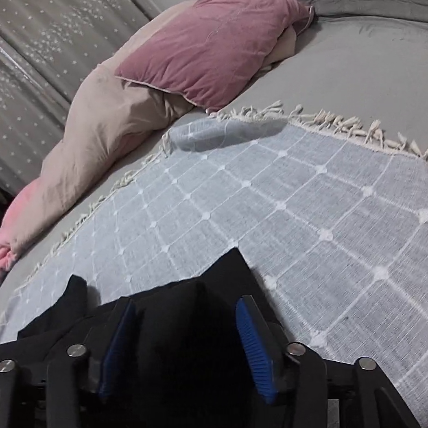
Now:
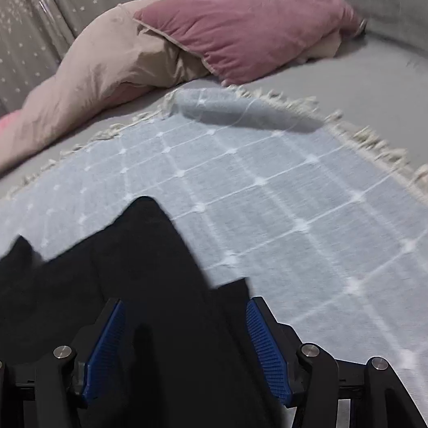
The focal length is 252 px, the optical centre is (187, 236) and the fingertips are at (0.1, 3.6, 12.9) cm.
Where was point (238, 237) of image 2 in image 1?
[236, 228]
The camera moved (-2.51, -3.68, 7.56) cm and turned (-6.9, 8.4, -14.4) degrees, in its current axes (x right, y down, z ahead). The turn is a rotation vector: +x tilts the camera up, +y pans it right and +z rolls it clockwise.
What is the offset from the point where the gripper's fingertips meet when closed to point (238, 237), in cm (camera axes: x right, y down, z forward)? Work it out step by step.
In image 1: (236, 228)
Lens distortion: small
Corrected for the turn = (236, 228) rotated by (6.9, -8.4, 14.4) degrees = (203, 206)
Parallax in x = 203 − 238 = -35 px
Pixels from centre = 203 − 187 = 16 px
Depth = (focal length × move right − pixels from centre × move ahead) ÷ parallax = (252 × (-2.51) − 16 × 7.56) ÷ (-35) = (-632.52 − 120.96) ÷ (-35) = -753.48 ÷ (-35) = 21.5 cm
Right of the camera = (x − centre x) × depth ÷ focal length = (238 − 187) × 21.5 ÷ 252 = 4.4 cm
Down from the camera = (y − centre y) × depth ÷ focal length = (237 − 236) × 21.5 ÷ 252 = 0.1 cm
Offset = (right, down, depth) − fingertips = (4.4, 0.1, 21.5) − (0.1, 3.6, 12.9) = (4.3, -3.5, 8.6) cm
If I closed now, would that point be between the fingertips? no
